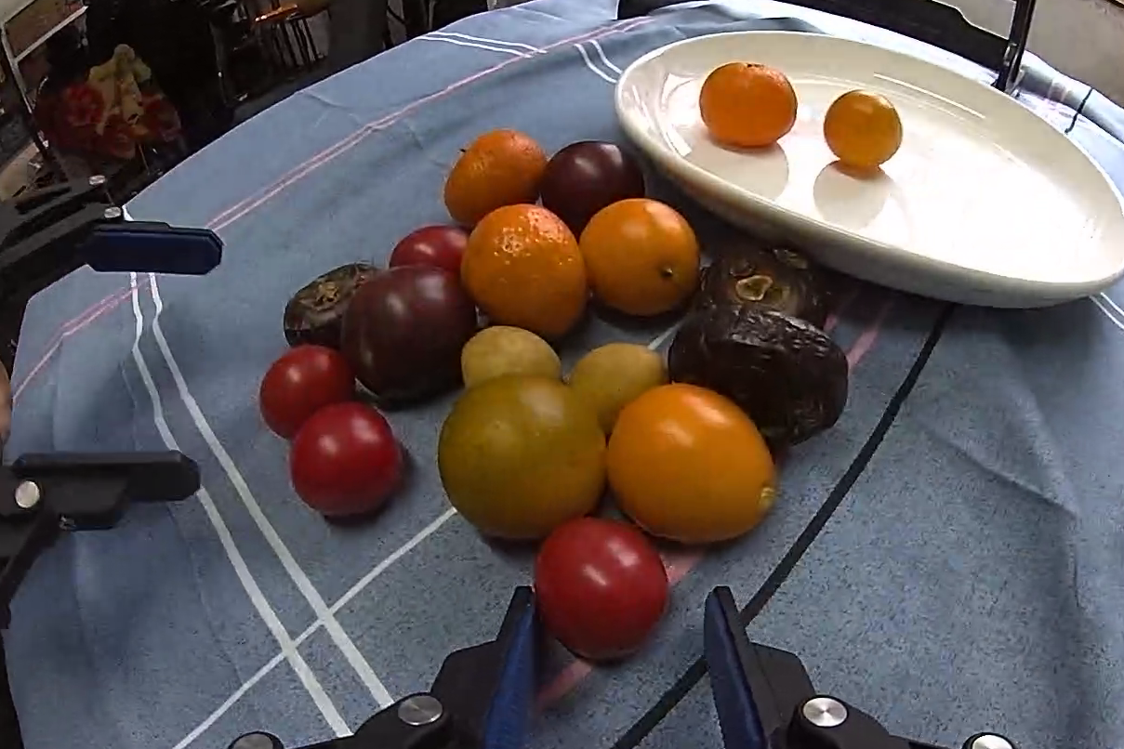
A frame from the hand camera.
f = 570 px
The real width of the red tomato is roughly 3 cm.
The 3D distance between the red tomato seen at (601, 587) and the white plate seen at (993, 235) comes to 22 cm.
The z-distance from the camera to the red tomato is 11 cm.
